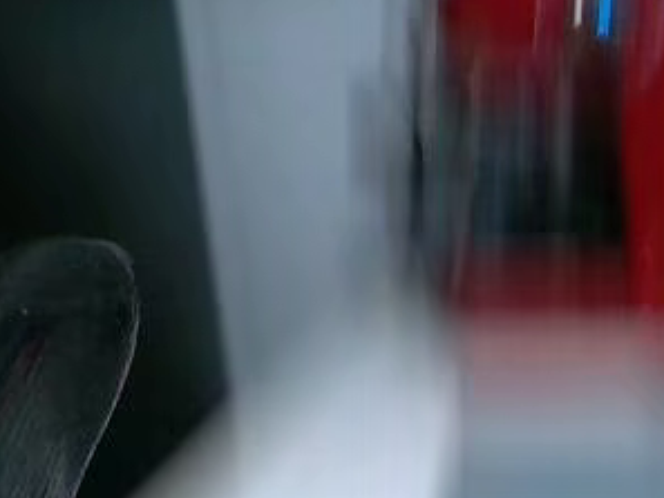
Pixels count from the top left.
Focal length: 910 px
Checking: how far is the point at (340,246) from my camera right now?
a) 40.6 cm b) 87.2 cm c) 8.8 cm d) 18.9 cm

b

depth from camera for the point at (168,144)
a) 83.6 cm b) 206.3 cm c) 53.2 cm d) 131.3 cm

a

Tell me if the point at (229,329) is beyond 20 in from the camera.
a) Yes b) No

a

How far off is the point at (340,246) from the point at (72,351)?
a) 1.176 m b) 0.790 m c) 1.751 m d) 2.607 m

b

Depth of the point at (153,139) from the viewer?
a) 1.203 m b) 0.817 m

b

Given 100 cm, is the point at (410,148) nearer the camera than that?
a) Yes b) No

a

